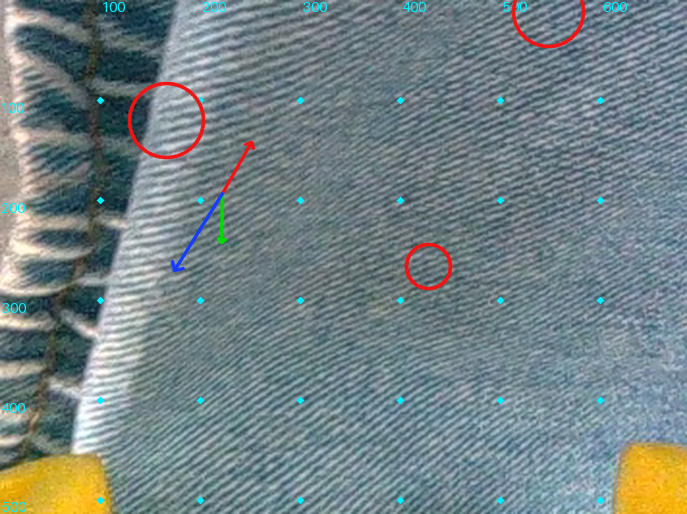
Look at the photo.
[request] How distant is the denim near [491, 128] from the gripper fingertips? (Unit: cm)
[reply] about 5.3 cm
